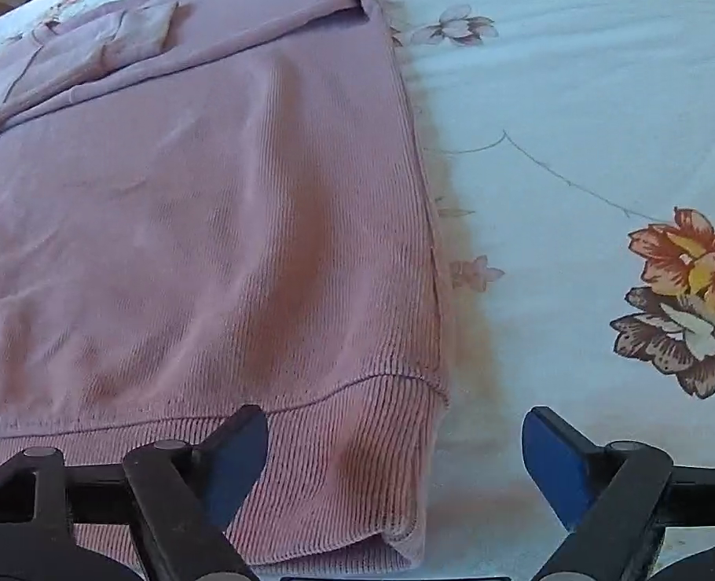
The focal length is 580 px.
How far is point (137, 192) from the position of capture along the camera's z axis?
0.303 metres

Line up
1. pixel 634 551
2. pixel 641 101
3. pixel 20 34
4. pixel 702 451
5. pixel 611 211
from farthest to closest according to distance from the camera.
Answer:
pixel 20 34
pixel 641 101
pixel 611 211
pixel 702 451
pixel 634 551

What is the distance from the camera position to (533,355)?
0.201 metres

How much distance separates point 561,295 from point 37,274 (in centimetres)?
25.3

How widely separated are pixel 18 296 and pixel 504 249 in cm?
23.8

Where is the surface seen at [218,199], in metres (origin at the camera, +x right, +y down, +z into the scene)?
(-0.069, -0.045, 0.284)

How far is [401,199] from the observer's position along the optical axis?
0.256 metres

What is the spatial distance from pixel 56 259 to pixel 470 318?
21.2cm

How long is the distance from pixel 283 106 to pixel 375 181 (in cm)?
9.4

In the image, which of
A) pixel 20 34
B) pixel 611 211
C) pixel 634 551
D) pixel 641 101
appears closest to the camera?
pixel 634 551

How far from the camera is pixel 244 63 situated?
375mm

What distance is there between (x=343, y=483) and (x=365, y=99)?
229 mm

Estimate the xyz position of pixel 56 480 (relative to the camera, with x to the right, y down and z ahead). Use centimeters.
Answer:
(-4.6, 2.9, 7.8)

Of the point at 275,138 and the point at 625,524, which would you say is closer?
the point at 625,524

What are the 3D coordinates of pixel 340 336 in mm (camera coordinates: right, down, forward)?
(-6, 17, 213)

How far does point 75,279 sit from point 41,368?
0.051m

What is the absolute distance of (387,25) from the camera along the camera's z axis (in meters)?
0.367

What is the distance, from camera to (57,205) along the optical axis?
1.028ft

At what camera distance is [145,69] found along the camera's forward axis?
0.394 meters

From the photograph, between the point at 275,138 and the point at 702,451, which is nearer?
the point at 702,451

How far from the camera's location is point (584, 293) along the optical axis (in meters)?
0.213

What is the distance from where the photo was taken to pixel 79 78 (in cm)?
40.8

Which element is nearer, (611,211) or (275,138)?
(611,211)
